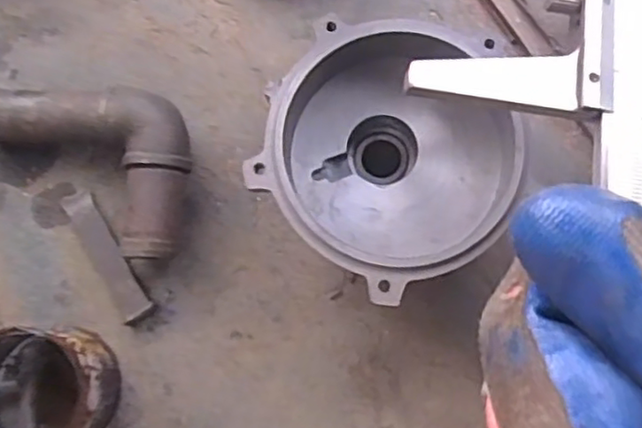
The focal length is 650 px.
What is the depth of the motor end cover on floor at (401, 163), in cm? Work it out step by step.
Edges: (384, 20), (384, 307)
Physical size ~ 23.5 cm
Apparent size = 307 - 20 = 287 px
Distance = focal length * physical size / apparent size = 650 * 23.5 / 287 = 53.2 cm
